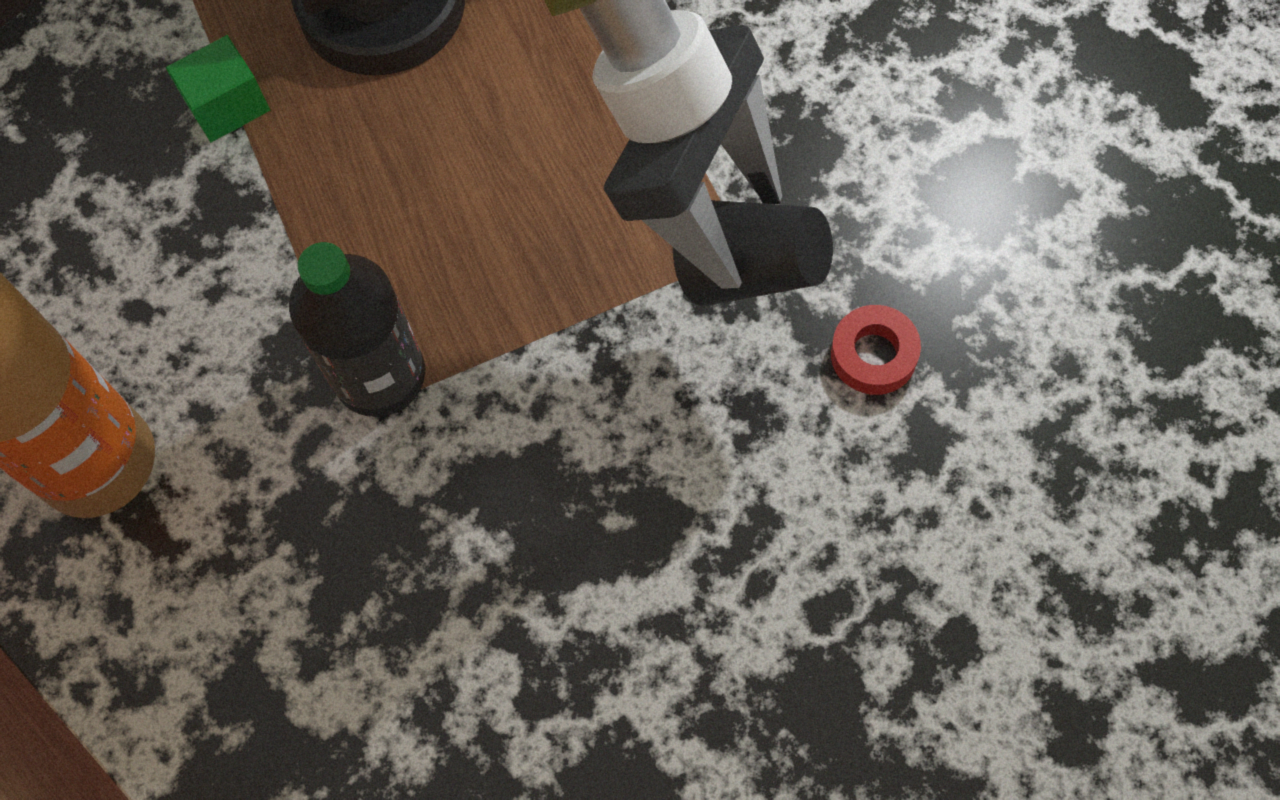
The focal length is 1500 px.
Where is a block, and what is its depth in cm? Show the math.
Location: (218, 88)
Edge pixels: (197, 50), (240, 126)
Size in pixels = √((240 − 197)² + (126 − 50)²) = 87 px
Physical size ≈ 6.4 cm
Depth = focal length × physical size ÷ size in pixels = 1500 × 6.4 ÷ 87 = 110.3 cm
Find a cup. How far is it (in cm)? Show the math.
Location: (763, 252)
Edge pixels: (744, 202), (761, 295)
Size in pixels = √((761 − 744)² + (295 − 202)²) = 95 px
Physical size ≈ 6.2 cm
Depth = focal length × physical size ÷ size in pixels = 1500 × 6.2 ÷ 95 = 97.9 cm
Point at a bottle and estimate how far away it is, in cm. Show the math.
Location: (356, 330)
Edge pixels: (311, 353), (398, 302)
Size in pixels = √((398 − 311)² + (353 − 302)²) = 101 px
Physical size ≈ 6.5 cm
Depth = focal length × physical size ÷ size in pixels = 1500 × 6.5 ÷ 101 = 96.5 cm
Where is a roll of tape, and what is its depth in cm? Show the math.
Location: (883, 327)
Edge pixels: (867, 393), (884, 306)
Size in pixels = √((884 − 867)² + (393 − 306)²) = 89 px
Physical size ≈ 6.6 cm
Depth = focal length × physical size ÷ size in pixels = 1500 × 6.6 ÷ 89 = 111.2 cm
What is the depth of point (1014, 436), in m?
1.054
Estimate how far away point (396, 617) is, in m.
1.024
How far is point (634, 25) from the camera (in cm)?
84.9
